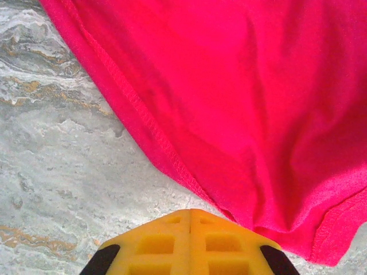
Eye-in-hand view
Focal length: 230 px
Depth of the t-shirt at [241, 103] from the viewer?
About 142 millimeters.
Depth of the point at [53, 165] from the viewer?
About 122 millimeters.
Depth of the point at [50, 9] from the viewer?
About 114 millimeters.
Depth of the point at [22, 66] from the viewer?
About 118 millimeters.
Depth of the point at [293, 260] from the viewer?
About 159 millimeters.
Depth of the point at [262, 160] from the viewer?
About 144 millimeters.
